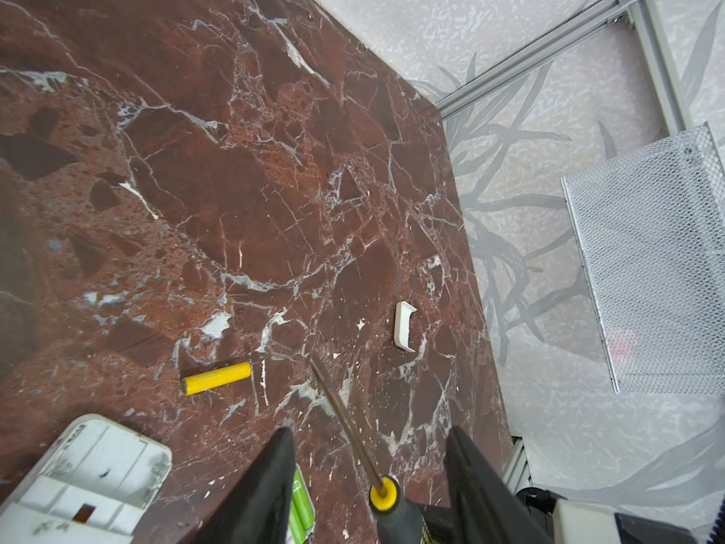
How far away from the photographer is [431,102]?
65.7 cm

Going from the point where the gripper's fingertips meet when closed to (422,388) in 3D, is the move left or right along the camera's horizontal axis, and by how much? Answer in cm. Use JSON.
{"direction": "right", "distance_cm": 8.0}

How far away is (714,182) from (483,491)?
596 mm

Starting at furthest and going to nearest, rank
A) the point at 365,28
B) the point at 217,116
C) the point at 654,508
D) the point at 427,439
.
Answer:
the point at 654,508
the point at 365,28
the point at 427,439
the point at 217,116

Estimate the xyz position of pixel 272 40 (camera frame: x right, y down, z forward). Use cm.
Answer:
(-9.5, -22.8, 32.3)

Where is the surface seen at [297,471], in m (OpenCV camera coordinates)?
(-0.049, 0.141, 0.234)

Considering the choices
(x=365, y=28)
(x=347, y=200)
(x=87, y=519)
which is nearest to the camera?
(x=87, y=519)

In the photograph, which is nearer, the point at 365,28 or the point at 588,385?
the point at 365,28

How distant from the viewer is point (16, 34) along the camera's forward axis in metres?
0.173

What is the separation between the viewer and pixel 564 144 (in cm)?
59.7

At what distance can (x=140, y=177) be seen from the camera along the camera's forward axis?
0.205 metres

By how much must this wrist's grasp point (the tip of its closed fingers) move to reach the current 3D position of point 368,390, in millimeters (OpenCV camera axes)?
(5, 68, 234)

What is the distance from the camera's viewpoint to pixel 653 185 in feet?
1.525

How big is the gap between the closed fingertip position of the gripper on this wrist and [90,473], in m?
0.158

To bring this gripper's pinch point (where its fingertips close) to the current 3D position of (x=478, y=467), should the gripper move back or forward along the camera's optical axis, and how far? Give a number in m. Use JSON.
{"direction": "back", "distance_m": 0.020}

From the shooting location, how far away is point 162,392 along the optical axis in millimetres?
190

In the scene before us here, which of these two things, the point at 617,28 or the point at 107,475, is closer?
the point at 107,475

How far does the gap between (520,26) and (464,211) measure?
33.9cm

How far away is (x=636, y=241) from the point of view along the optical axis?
0.501 meters

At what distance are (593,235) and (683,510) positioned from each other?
46.8 cm

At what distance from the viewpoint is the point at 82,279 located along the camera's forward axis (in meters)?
0.173

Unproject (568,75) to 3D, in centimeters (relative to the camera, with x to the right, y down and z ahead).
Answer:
(40.5, -36.0, 58.6)

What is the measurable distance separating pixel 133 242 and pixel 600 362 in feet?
2.402

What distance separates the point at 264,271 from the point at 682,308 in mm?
630

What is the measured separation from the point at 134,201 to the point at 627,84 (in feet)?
2.480

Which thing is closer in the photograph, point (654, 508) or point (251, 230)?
point (251, 230)

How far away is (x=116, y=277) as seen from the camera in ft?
0.605
